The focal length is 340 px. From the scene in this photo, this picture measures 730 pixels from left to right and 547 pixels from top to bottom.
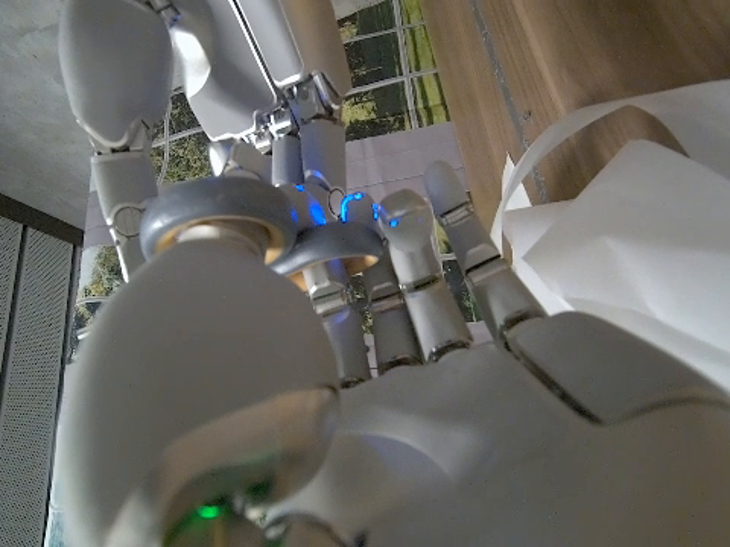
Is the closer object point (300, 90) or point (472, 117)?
point (300, 90)

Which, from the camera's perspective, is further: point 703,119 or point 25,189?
point 25,189

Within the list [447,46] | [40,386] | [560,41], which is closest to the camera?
[560,41]

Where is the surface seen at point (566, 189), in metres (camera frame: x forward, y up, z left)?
(0.308, 0.068, -0.177)

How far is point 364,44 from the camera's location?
2.629ft

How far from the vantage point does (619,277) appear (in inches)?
6.22

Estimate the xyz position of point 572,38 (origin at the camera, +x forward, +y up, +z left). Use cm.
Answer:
(26.1, 16.0, -15.3)

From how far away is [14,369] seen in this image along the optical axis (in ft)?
3.737

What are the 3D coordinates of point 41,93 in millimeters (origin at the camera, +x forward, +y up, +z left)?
(900, 453, 884)

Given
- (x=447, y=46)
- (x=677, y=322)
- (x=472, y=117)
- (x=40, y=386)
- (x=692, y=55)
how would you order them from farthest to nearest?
1. (x=40, y=386)
2. (x=447, y=46)
3. (x=472, y=117)
4. (x=692, y=55)
5. (x=677, y=322)

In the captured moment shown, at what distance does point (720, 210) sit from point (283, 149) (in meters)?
0.194

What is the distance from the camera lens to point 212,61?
0.532 ft

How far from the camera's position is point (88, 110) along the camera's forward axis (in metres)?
0.148

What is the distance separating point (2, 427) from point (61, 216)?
768 millimetres

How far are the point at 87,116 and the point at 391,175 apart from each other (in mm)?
584

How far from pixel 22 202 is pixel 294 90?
1.719m

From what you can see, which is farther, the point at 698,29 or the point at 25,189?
the point at 25,189

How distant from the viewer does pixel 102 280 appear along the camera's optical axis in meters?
0.665

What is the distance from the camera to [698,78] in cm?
17.1

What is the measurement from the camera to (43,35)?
2.555 feet

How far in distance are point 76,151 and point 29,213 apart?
452mm

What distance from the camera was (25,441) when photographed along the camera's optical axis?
1124mm

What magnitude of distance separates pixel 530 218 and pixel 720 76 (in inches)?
3.78
